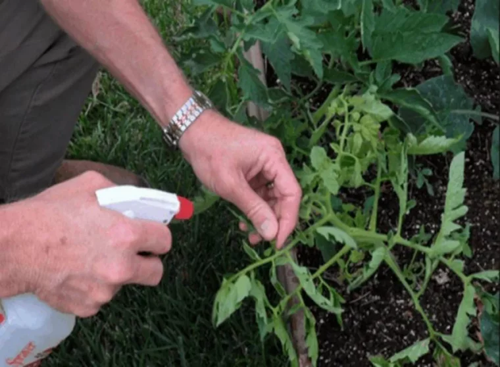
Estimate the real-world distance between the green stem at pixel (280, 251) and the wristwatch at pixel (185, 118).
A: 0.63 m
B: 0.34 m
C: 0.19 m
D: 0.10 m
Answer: C
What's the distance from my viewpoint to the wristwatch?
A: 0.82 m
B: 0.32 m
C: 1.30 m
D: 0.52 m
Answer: C
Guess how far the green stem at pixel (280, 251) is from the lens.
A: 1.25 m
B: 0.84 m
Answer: A
